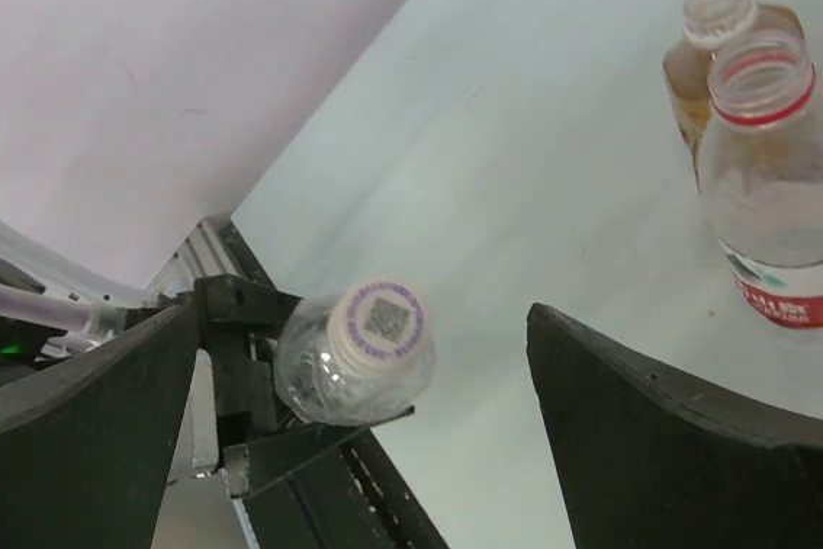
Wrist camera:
**If the camera rolled a full turn around its lens axis, which side of the image would the plain bottle seen at x=722, y=9 be on, right or left?
A) left
B) right**
B

**Counting pixel rows from the top of the image, which of the plain bottle seen at x=722, y=9 or the white cap seen at x=379, y=327 has the higher row index?
A) the plain bottle
B) the white cap**
B

**If the white cap seen at x=379, y=327 and the plain bottle seen at x=722, y=9 were packed into a tray keeping their left-to-right order from the photo, which end would the plain bottle seen at x=722, y=9 go in, left or right?
A) right
B) left**
A

